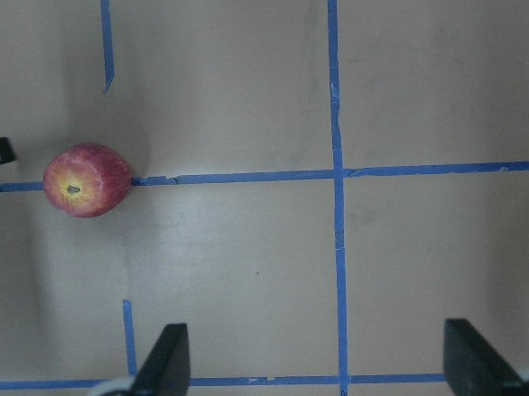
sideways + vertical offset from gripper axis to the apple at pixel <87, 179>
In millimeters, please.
205 millimeters left, then 30 millimeters up

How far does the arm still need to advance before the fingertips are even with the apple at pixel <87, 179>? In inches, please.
10 inches

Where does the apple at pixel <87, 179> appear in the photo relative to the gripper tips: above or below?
above

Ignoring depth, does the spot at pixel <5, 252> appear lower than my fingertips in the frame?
no

